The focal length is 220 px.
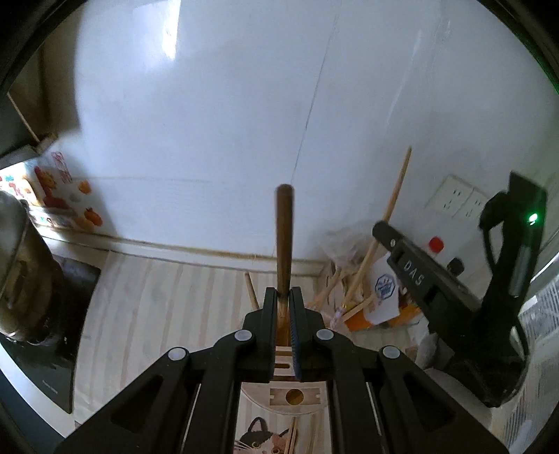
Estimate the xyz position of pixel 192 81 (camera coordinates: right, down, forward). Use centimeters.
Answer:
(-10.5, -18.3, 18.6)

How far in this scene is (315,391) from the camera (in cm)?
18.7

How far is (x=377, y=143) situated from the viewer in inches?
10.11

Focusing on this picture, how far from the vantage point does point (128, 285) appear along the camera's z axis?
1.296ft

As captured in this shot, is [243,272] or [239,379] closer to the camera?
[239,379]

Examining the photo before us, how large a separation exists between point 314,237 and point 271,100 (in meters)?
0.269

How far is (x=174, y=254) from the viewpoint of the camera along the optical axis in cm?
44.6

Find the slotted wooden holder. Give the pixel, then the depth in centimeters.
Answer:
[295, 396], 18.3 centimeters

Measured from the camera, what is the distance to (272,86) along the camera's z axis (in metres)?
0.202

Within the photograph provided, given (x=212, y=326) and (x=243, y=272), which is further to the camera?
(x=243, y=272)

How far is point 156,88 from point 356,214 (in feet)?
1.217

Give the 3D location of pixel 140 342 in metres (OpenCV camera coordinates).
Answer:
(-0.289, 0.214, 0.330)

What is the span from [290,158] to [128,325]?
1.489ft

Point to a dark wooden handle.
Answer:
(283, 241)

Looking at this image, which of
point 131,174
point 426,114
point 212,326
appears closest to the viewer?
point 426,114

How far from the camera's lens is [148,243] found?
0.431 m

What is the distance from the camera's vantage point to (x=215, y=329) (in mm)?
389

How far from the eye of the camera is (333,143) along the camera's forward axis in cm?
26.2

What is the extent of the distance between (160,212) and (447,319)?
0.425 meters
